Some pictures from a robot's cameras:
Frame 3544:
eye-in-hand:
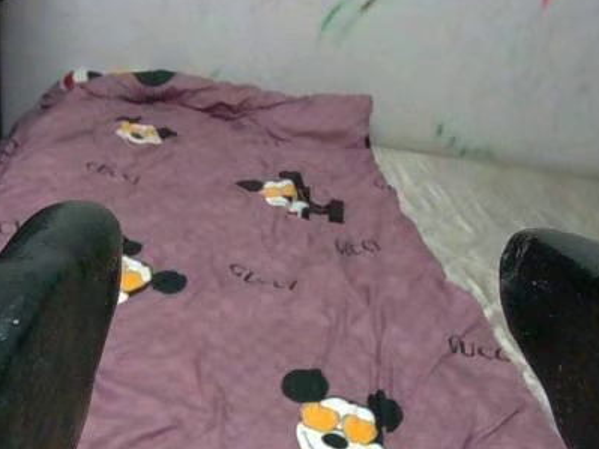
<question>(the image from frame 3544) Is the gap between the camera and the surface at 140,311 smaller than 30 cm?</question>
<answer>no</answer>
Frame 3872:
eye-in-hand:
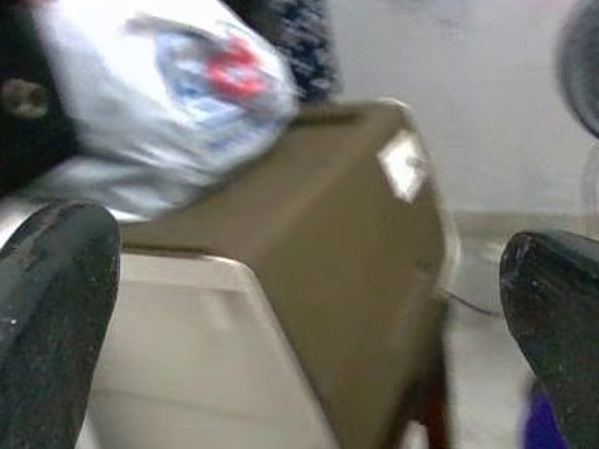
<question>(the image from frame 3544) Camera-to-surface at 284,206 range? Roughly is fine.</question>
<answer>~100 cm</answer>
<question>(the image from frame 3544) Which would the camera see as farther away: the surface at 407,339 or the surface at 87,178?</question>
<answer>the surface at 87,178</answer>
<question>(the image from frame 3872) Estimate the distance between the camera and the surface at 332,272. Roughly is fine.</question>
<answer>~47 cm</answer>
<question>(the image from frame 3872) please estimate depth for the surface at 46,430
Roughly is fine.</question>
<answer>~7 cm</answer>
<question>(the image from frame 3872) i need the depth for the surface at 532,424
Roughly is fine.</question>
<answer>~79 cm</answer>
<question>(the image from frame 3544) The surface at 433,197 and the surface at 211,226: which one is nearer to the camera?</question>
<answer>the surface at 211,226</answer>
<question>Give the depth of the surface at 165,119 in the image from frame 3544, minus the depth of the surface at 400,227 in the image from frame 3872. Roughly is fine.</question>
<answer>62 cm</answer>
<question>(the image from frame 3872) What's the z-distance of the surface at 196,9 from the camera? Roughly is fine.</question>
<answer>~57 cm</answer>
